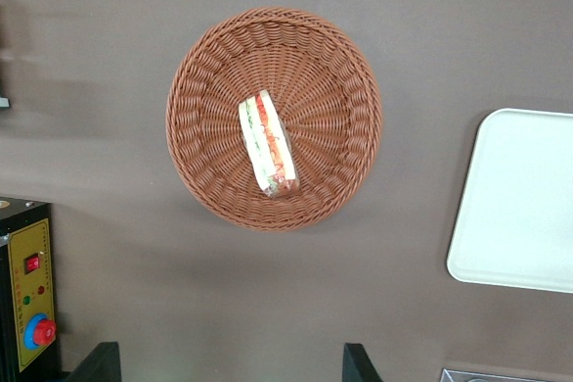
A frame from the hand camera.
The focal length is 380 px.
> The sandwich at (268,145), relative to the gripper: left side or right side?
right
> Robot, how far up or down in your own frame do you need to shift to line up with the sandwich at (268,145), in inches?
up by 4.0
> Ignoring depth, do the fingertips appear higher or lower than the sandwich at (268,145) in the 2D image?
lower
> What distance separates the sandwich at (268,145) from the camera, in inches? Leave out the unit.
19.0
